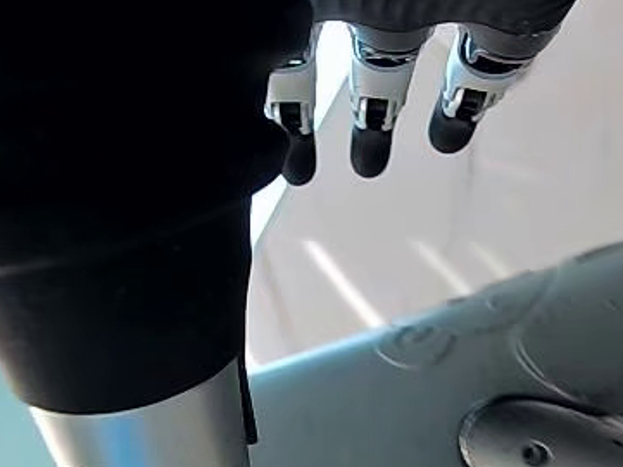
When you look at this photo, can you tell me which of the two, the surface at <12, 367> or the surface at <477, 155>, is positioned farther away from the camera that took it?
[a] the surface at <477, 155>
[b] the surface at <12, 367>
[a] the surface at <477, 155>
Would the surface at <385, 157> be more than 20 inches from the camera in this shot?
[a] Yes
[b] No
[b] No
In three-dimensional space, how far apart are the surface at <68, 460> and the surface at <477, 155>?
[a] 54 inches
[b] 32 inches
[b] 32 inches
How far would I have to move to get from the surface at <214, 386> to the surface at <12, 367> in a straight line?
[a] 2 inches
[b] 1 inch
[b] 1 inch
